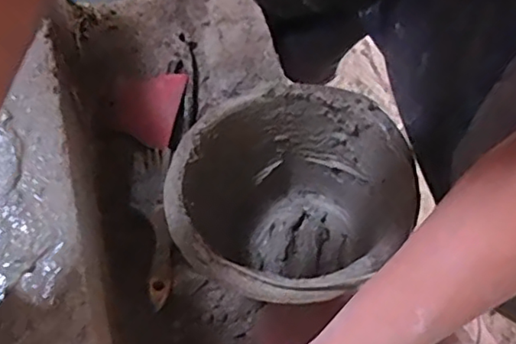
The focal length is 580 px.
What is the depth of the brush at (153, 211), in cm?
72.5
